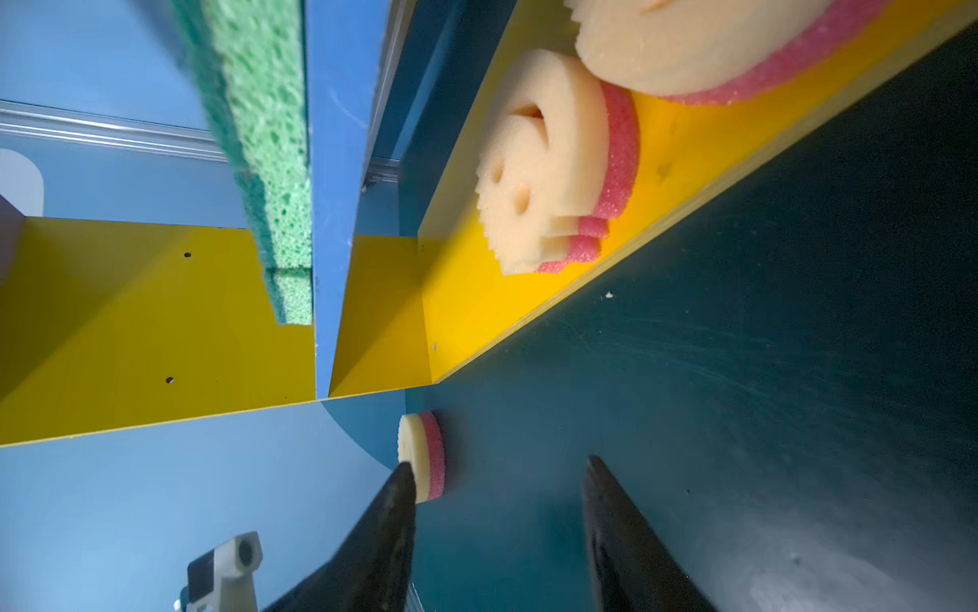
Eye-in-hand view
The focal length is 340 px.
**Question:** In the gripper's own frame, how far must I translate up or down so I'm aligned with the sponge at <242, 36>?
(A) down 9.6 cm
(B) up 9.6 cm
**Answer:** (B)

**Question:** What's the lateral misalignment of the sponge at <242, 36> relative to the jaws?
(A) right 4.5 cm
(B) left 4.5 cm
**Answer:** (B)

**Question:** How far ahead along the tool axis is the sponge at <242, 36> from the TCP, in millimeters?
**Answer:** 14 mm

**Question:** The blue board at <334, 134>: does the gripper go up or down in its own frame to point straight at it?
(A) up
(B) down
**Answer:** (A)

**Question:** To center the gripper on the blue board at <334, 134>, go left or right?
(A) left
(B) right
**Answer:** (A)

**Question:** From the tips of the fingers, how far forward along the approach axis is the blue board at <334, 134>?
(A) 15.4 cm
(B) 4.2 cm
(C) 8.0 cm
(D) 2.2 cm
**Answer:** (D)

